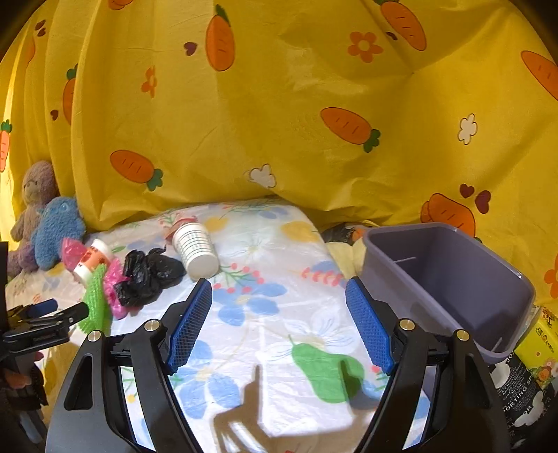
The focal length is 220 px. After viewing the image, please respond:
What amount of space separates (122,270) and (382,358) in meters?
0.321

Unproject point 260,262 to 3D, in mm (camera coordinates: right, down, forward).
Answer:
(-27, 55, 336)

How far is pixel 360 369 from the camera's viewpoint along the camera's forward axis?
173mm

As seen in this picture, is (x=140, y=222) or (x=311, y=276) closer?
(x=311, y=276)

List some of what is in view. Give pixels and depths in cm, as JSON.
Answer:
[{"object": "grey bin", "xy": [450, 279], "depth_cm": 29.4}]

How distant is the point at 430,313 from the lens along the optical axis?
0.141 metres

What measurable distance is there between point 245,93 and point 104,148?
379mm

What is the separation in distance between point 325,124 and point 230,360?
1.678 feet

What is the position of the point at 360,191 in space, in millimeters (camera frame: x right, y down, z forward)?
(225, -98, 547)

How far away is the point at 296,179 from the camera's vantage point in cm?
49.3

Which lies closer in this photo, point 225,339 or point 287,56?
point 225,339

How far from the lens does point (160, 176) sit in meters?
0.492

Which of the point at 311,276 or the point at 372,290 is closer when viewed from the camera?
the point at 372,290

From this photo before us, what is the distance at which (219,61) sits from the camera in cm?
30.0

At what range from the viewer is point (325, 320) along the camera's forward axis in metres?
0.238

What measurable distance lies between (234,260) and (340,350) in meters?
0.216

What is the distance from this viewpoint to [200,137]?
1.275 ft

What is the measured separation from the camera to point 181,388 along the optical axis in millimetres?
159
